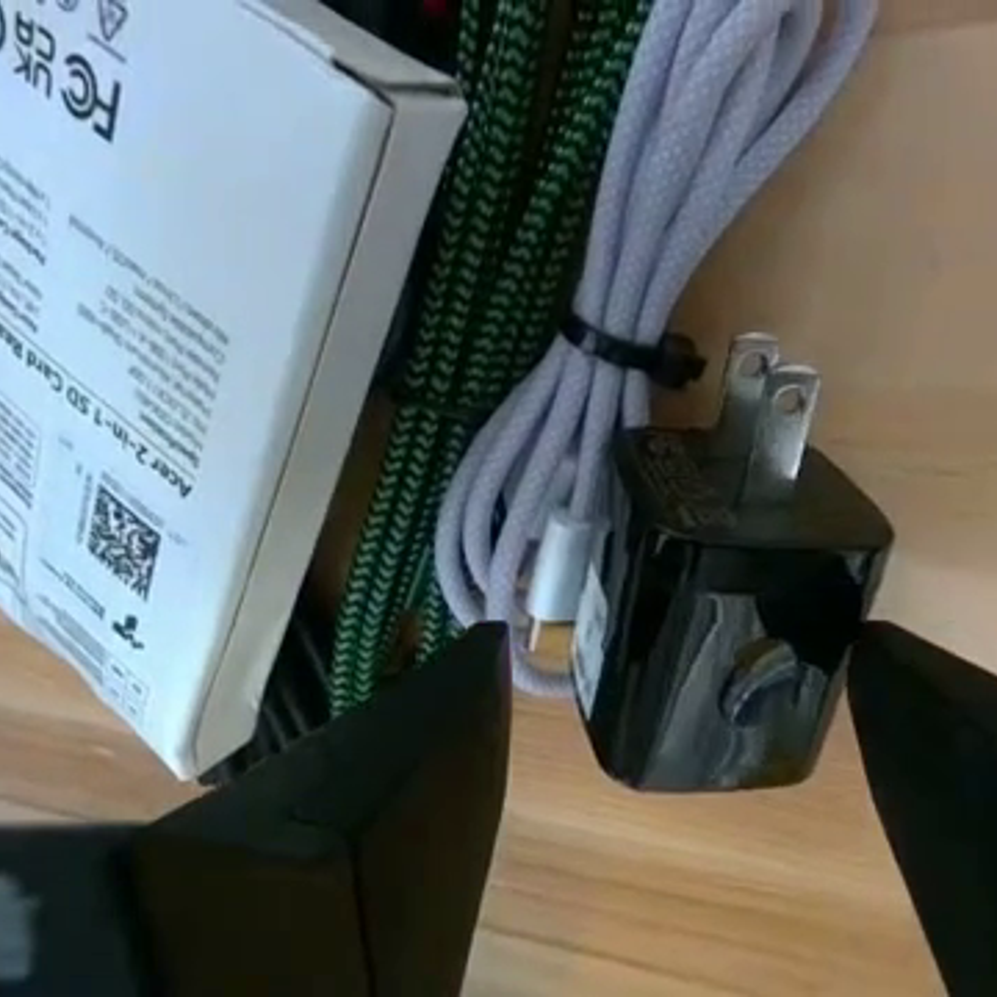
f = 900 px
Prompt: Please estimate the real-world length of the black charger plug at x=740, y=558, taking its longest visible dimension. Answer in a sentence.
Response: That's around 2.1 inches.

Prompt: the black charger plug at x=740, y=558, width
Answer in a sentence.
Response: I'd put it at 1.3 inches.

